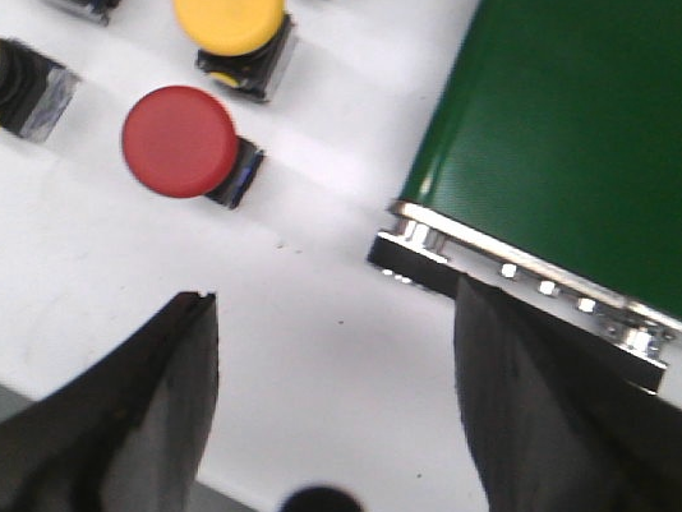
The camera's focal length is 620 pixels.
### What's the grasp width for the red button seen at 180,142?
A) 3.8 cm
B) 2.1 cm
A) 3.8 cm

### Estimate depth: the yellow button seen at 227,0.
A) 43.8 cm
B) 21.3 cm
B) 21.3 cm

